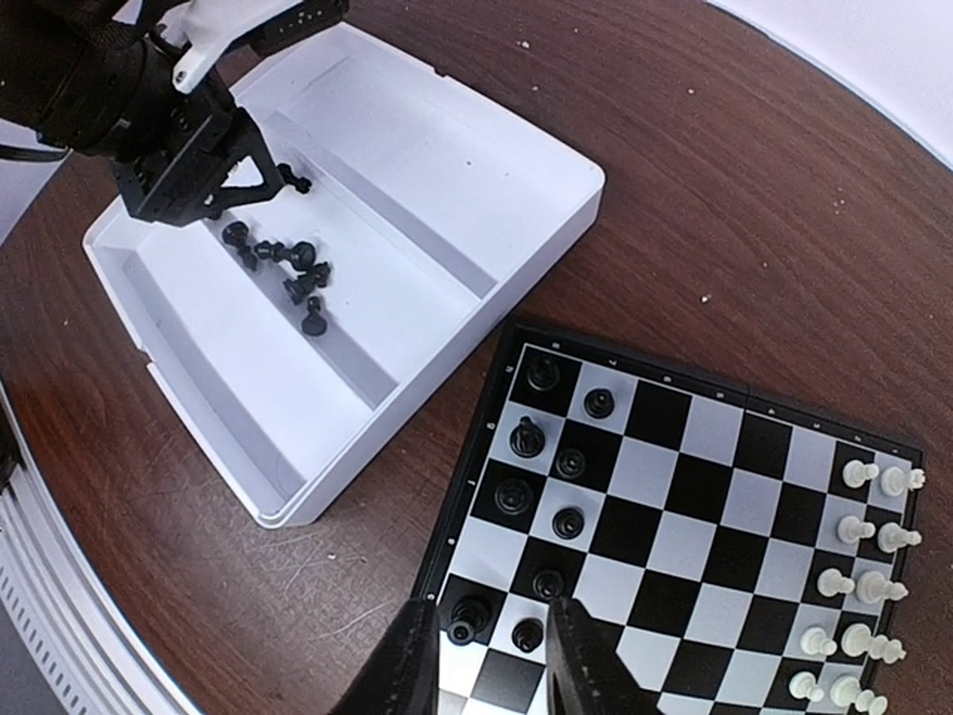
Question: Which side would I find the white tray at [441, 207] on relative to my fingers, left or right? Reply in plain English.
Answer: With the gripper as reference, the white tray at [441, 207] sits to the left.

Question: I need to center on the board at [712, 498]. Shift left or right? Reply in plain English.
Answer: With the gripper as reference, the board at [712, 498] sits to the right.

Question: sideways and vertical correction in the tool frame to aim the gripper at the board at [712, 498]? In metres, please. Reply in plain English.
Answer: The alignment correction needed for the board at [712, 498] in gripper coordinates is 0.117 m right and 0.078 m down.

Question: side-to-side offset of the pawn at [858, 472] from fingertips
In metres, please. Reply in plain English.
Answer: The side offset from the fingertips to the pawn at [858, 472] works out to 0.209 m right.

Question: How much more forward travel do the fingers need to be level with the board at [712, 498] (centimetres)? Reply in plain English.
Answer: Only counting the approach direction, the board at [712, 498] is forward of the fingertip plane by 12.6 cm.

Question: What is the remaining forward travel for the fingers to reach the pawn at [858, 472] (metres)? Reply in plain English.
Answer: Along the tool axis, the pawn at [858, 472] sits beyond the tool tip by 0.118 m.

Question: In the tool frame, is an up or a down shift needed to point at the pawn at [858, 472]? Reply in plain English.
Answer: In the gripper's frame, pointing straight at the pawn at [858, 472] requires the gripper to move down.

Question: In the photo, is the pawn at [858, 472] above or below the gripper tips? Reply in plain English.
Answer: In the photo, the pawn at [858, 472] is above the gripper tips.

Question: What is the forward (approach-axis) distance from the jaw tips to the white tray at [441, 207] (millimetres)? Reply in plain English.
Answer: The approach depth from the fingertips to the white tray at [441, 207] is about 264 mm.

